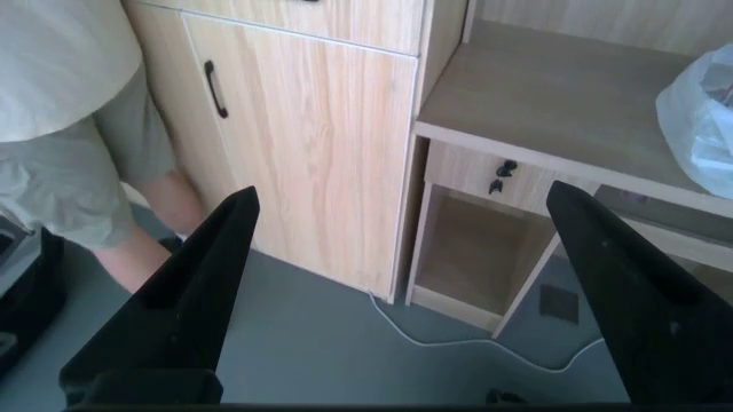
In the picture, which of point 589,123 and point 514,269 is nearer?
point 589,123

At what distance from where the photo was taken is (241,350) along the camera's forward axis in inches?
39.77

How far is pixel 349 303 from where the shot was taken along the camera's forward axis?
1090mm

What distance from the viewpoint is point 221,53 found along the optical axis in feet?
2.182

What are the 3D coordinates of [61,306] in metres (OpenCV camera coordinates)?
(-0.935, 0.290, 1.163)

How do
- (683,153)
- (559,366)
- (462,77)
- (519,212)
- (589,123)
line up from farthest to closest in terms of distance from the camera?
1. (519,212)
2. (559,366)
3. (462,77)
4. (589,123)
5. (683,153)

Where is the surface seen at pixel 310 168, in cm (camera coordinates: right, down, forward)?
(-11.1, -9.0, 78.2)

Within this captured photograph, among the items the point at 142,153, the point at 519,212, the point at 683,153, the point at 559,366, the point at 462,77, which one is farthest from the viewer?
the point at 519,212

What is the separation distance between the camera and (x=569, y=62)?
2.420ft

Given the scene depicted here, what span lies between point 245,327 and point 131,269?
0.357 metres

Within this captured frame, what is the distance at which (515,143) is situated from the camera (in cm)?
57.9

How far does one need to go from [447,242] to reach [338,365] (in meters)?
0.451

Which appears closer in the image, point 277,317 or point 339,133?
point 339,133

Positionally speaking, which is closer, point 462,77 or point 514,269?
point 462,77

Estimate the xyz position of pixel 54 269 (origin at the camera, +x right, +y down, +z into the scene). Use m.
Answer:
(-0.949, 0.175, 1.153)

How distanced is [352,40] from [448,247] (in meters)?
0.681

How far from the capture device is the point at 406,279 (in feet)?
3.457

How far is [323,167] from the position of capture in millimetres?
765

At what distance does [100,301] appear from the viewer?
1.163 meters

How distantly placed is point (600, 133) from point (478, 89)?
0.211m

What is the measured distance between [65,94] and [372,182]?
50.9cm

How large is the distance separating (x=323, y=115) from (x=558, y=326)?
86.1 centimetres

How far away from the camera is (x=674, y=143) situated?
1.785ft
